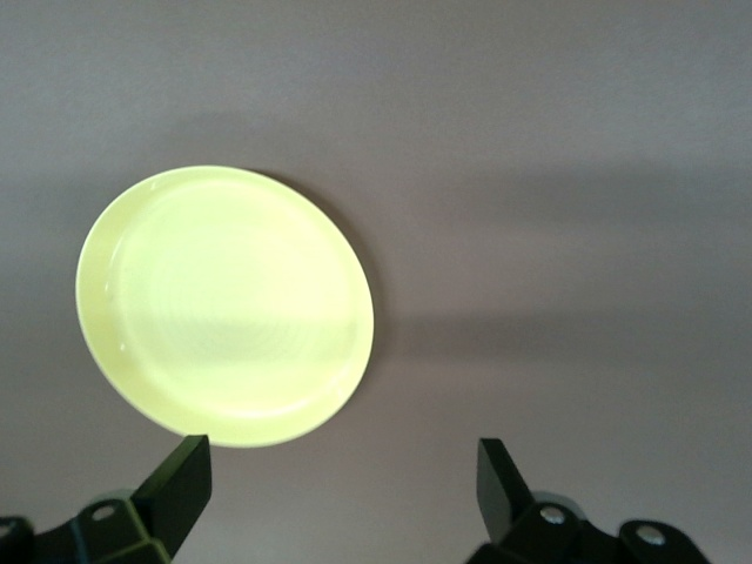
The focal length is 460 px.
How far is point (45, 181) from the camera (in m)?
0.280
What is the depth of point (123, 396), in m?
0.325
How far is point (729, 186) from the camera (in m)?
0.258
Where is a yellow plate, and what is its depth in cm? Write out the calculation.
Pixel: (225, 306)
Opposite edges: (76, 306), (373, 306)
Span in pixels = 373 - 76 = 297 px
True span ≈ 18.7 cm
Depth = focal length × true span / span in pixels = 460 × 18.7 / 297 = 29.0 cm
